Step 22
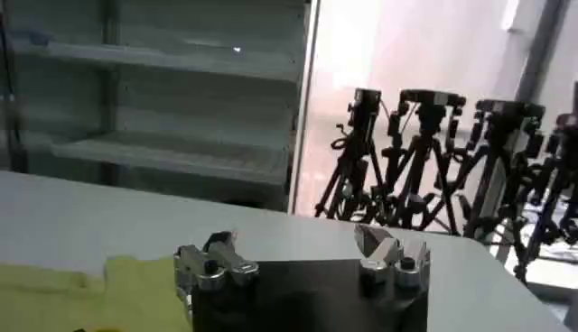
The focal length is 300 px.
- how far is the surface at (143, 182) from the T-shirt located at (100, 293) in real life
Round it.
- 1.2 m.
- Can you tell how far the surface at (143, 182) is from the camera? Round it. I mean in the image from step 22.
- 1.5 m.
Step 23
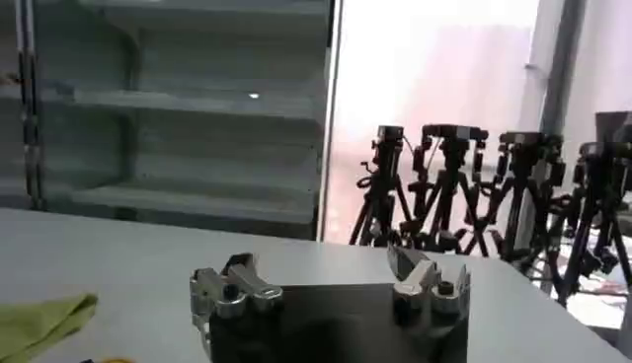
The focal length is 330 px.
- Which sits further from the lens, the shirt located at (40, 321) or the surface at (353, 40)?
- The surface at (353, 40).
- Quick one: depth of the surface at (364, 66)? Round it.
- 1.6 m.
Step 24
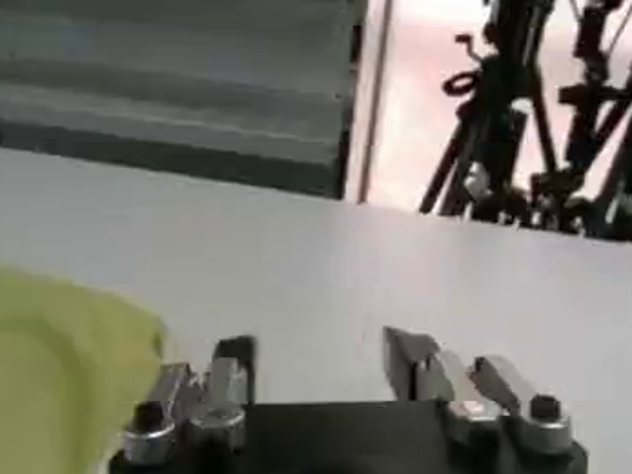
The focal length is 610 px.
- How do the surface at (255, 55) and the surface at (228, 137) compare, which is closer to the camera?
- The surface at (228, 137).
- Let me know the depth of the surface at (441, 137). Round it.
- 1.4 m.
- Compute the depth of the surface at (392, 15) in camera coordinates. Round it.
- 1.3 m.
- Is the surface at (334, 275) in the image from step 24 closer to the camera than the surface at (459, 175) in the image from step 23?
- Yes.
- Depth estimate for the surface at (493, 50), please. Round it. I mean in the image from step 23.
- 1.6 m.
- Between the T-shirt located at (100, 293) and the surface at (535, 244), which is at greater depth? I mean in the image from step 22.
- The surface at (535, 244).
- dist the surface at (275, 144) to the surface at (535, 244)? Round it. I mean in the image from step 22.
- 1.1 m.
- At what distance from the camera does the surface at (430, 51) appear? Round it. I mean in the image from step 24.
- 1.4 m.
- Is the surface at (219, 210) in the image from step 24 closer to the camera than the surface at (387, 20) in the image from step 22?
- Yes.
